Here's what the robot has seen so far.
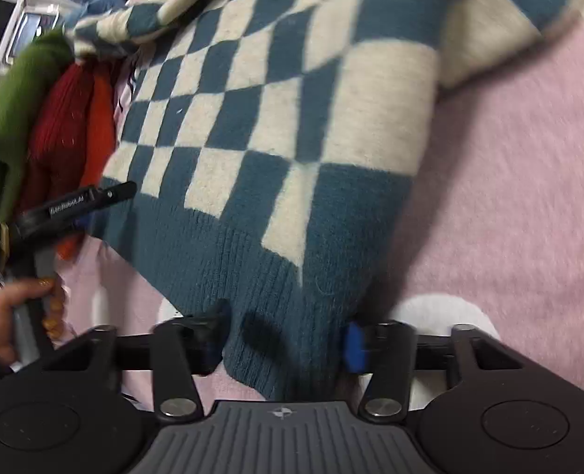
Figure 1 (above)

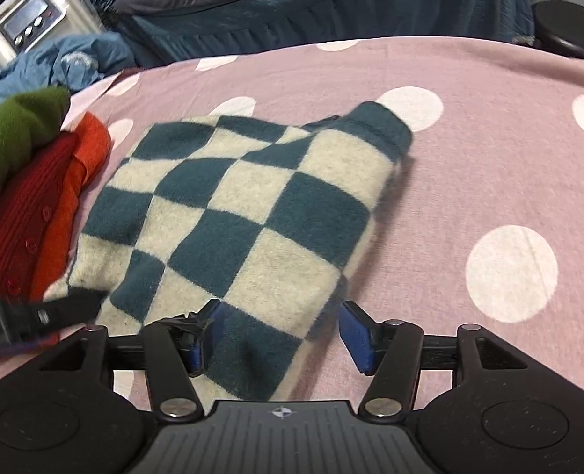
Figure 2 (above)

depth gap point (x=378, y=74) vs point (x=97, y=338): 11.3 in
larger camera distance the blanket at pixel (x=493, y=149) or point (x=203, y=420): the blanket at pixel (x=493, y=149)
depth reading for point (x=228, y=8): 35.8 in
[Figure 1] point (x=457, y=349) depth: 3.0 in
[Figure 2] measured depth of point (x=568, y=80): 10.1 in
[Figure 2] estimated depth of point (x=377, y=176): 9.3 in
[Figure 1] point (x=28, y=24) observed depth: 32.5 in
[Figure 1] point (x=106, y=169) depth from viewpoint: 14.7 in
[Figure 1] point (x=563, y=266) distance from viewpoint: 3.4 in
